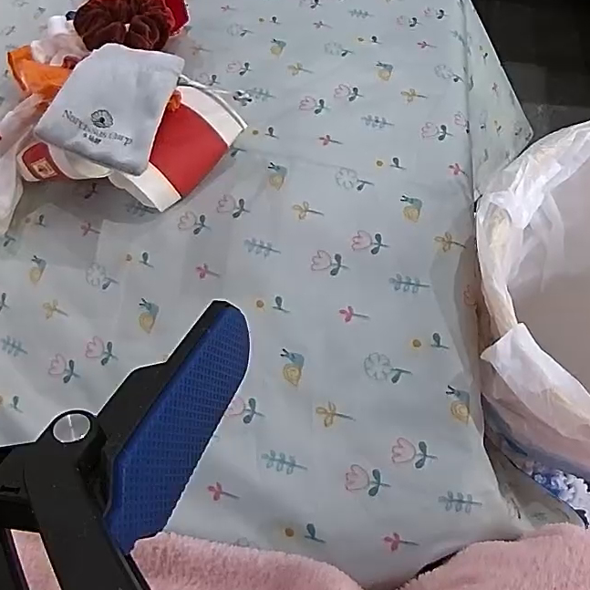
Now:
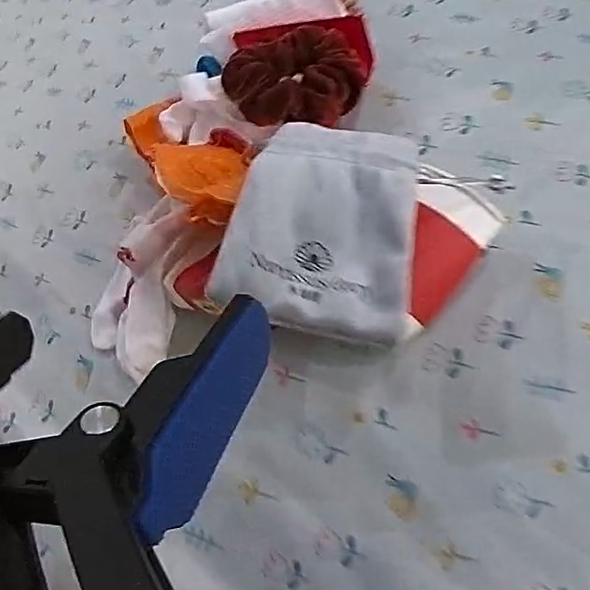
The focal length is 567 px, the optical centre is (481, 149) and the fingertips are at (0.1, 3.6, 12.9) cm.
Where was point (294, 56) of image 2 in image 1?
[127, 10]
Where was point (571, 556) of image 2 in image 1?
[261, 376]
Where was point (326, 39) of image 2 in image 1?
out of view
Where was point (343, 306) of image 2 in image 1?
[112, 147]
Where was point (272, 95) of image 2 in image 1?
[104, 32]
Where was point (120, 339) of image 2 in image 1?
out of view
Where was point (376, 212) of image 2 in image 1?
[145, 98]
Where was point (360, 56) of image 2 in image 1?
[173, 12]
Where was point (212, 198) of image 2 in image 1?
[51, 85]
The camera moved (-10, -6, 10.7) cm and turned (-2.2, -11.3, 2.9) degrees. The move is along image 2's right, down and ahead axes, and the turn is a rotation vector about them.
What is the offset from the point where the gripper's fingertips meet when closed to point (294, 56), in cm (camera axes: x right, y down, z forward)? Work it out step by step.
Same point in image 1: (127, 10)
Lens distortion: too large to triangulate
Depth by eye ~ 31.8 cm
Right of the camera ~ -11.0 cm
Down from the camera ~ -5.4 cm
Offset = (right, down, depth) - fingertips = (-11.0, -5.4, 31.8) - (0.1, 3.6, 12.9) = (-11.1, -9.0, 18.9) cm
Between the fingers? no
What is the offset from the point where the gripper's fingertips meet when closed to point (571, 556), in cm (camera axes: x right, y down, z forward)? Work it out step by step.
Same point in image 1: (261, 376)
Lens distortion: too large to triangulate
Depth by eye ~ 20.1 cm
Right of the camera ~ 4.0 cm
Down from the camera ~ 18.0 cm
Offset = (right, down, depth) - fingertips = (4.0, 18.0, 20.1) - (0.1, 3.6, 12.9) = (3.9, 14.4, 7.2) cm
Between the fingers? no
